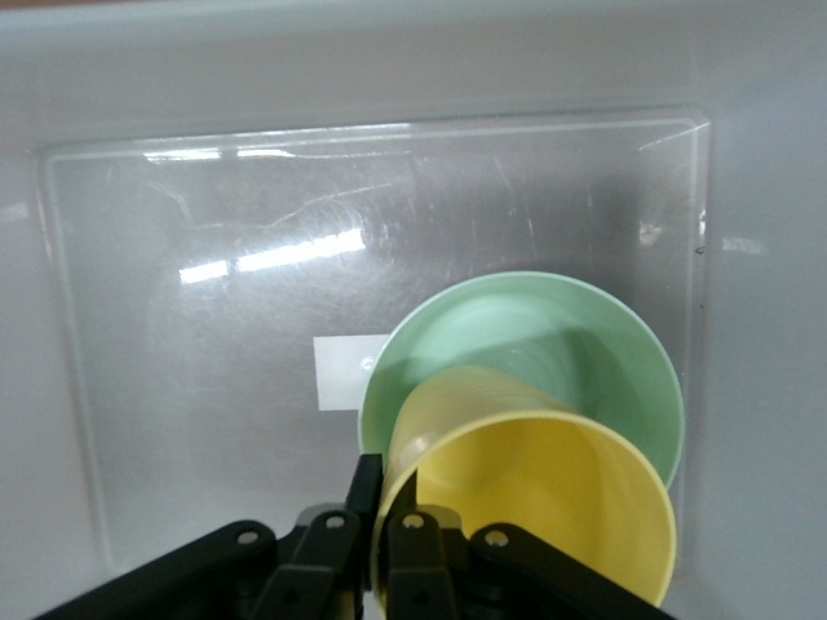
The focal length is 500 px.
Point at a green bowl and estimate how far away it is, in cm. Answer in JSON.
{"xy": [549, 330], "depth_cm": 22.2}
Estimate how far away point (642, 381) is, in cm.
20.0
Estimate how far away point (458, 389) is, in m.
0.17
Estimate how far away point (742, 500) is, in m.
0.21
